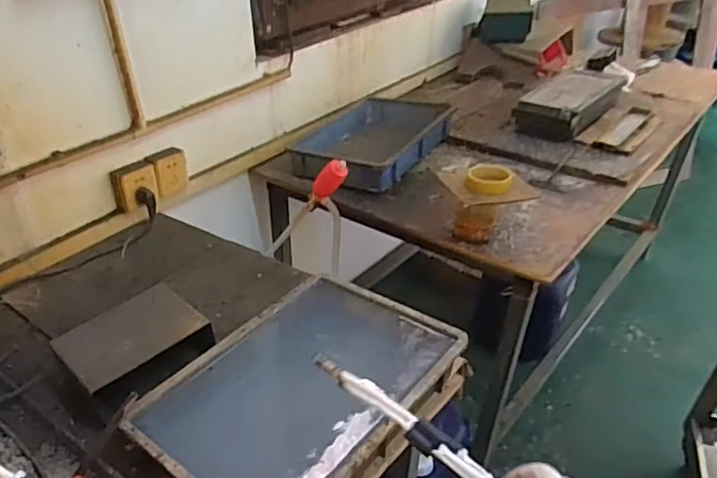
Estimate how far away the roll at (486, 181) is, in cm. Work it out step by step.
Endpoints: (465, 176), (513, 182)
Physical span ≈ 9.8 cm
Span in the image = sqrt((513 - 465)^2 + (182 - 176)^2) = 48 px
Focal length ≈ 560 px
Depth = focal length * physical span / span in the image = 560 * 9.8 / 48 = 114.3 cm
